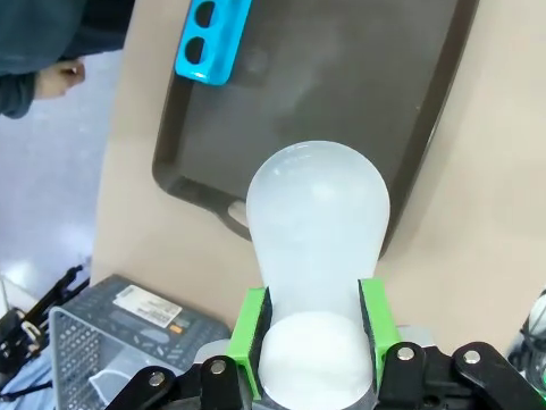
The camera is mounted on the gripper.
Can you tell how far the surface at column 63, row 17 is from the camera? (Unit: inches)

17.0 in

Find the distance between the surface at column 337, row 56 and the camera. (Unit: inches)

16.2 in

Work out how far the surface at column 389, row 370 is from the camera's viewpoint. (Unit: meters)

0.100 m

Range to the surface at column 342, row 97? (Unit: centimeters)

42.5 cm

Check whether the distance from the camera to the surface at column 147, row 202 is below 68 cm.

yep

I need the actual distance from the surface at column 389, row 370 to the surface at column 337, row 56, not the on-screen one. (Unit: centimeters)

37.3 cm

